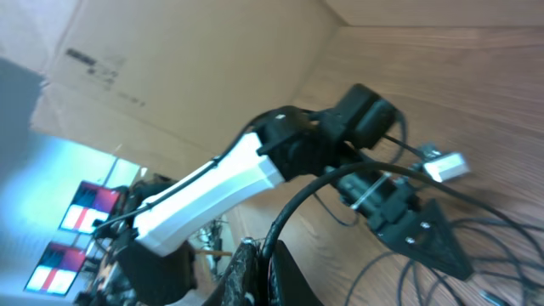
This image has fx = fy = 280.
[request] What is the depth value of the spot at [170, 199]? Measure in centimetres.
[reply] 33.3 centimetres
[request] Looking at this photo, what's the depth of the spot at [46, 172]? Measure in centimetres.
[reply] 299.6 centimetres
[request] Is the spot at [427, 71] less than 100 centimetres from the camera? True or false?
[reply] true
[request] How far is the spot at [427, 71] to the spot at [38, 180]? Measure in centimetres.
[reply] 376.0 centimetres
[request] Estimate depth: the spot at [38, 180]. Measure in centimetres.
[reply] 297.9 centimetres
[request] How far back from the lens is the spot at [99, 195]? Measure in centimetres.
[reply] 279.3 centimetres
